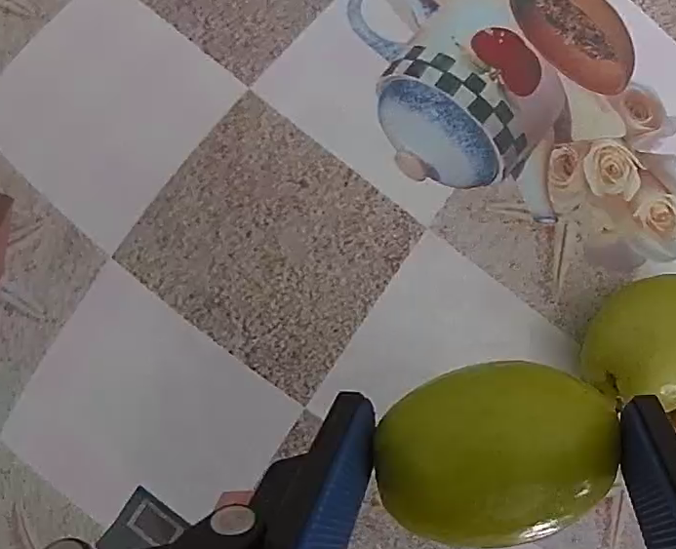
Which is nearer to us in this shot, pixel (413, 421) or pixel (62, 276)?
Of pixel (413, 421) and pixel (62, 276), the shallower in depth is pixel (413, 421).

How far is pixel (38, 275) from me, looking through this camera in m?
Pixel (38, 275) appears at a camera distance of 0.153 meters.

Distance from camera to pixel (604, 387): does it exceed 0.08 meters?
Yes.

